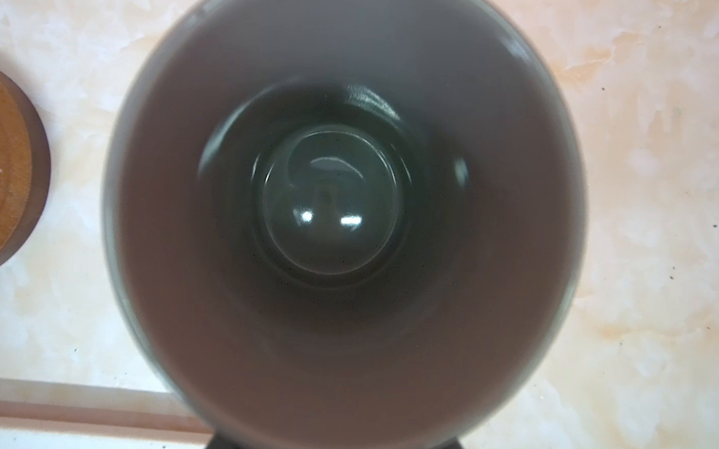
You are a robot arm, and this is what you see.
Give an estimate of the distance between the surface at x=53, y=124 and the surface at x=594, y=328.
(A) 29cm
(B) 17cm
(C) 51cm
(A)
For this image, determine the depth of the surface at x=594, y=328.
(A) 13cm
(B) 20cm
(B)
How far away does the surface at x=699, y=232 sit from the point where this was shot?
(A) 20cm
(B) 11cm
(A)
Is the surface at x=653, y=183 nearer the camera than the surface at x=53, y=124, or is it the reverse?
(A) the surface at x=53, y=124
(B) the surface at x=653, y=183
(A)
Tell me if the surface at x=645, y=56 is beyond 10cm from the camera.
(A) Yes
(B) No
(A)
